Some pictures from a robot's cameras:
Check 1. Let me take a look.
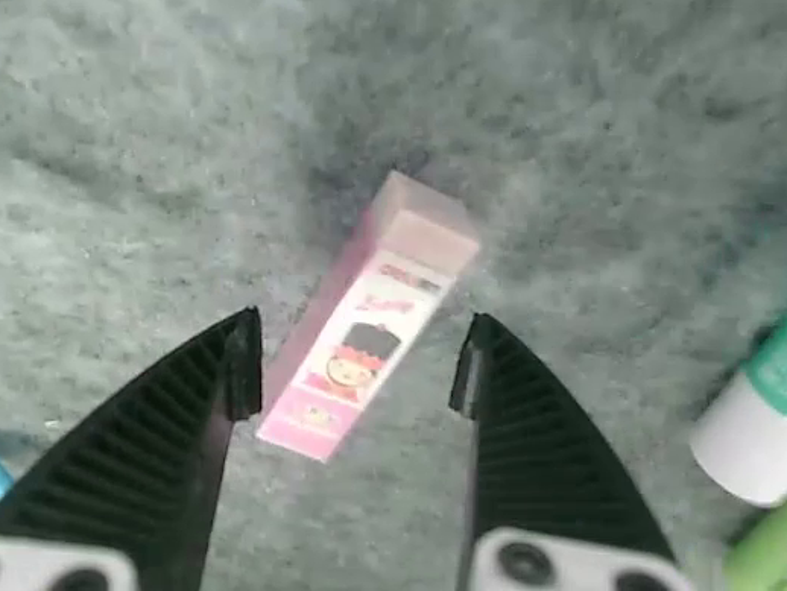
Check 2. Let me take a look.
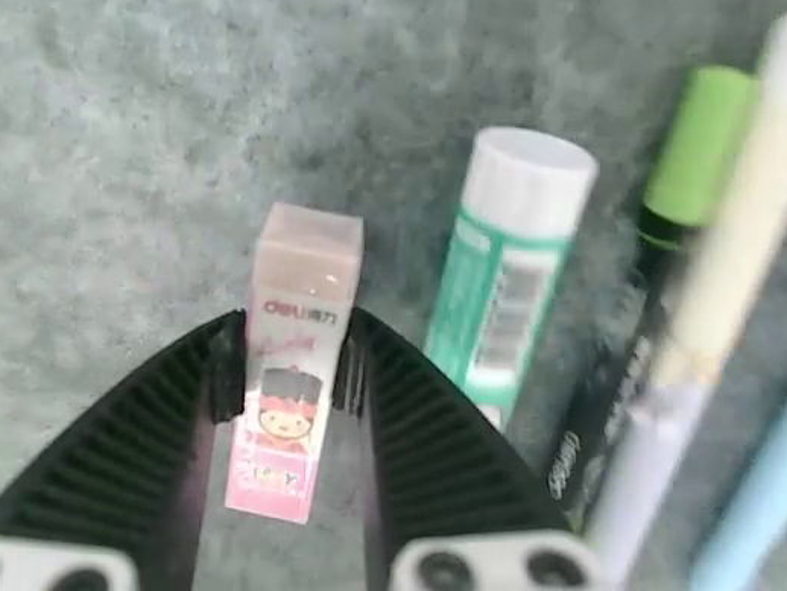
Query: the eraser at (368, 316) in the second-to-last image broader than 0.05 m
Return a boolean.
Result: False
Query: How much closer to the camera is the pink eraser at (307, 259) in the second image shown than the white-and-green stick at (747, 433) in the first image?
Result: 0.029 m.
